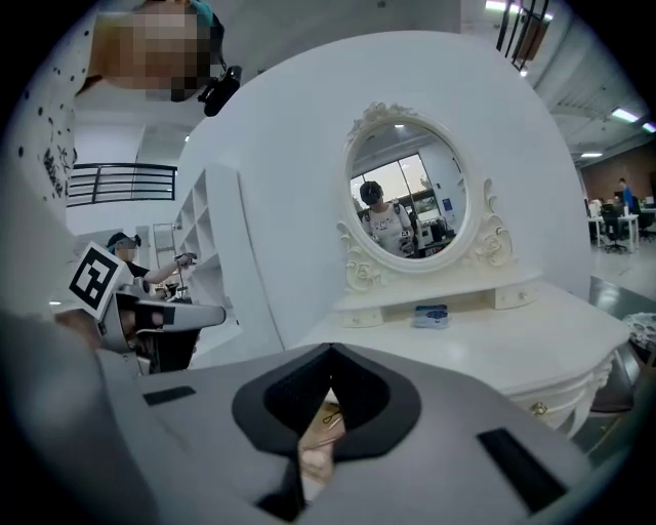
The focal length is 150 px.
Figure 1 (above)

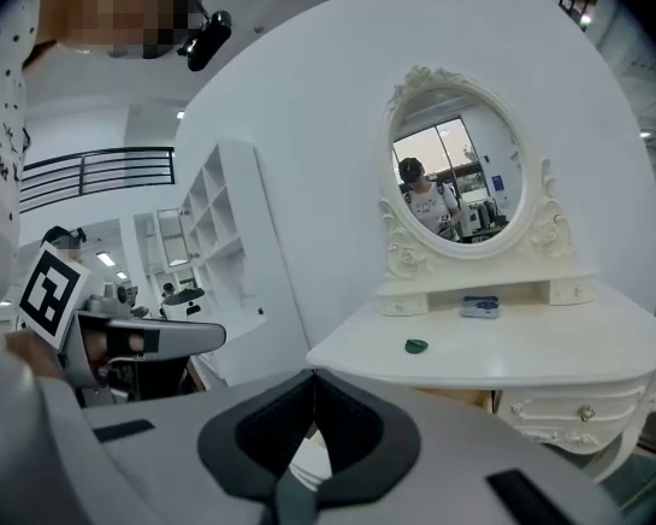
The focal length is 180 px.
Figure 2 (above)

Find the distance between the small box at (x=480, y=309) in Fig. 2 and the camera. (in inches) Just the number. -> 18.1
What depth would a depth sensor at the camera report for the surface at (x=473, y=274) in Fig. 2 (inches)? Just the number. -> 20.1
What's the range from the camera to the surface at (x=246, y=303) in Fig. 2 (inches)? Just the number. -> 58.2
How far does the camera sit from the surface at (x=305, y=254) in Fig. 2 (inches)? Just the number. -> 40.1
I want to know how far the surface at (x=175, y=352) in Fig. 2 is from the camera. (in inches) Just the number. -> 4.3
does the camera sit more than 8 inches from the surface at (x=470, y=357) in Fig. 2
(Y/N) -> Y
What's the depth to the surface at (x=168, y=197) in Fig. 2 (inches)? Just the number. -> 89.5
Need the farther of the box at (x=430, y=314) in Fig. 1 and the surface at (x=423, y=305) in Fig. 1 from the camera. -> surface at (x=423, y=305) in Fig. 1
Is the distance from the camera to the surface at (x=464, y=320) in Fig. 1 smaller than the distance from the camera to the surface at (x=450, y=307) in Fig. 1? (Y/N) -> Y
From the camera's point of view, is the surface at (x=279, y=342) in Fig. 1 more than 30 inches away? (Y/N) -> Y
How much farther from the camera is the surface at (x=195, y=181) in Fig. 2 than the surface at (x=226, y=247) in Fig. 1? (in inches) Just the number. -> 12.9
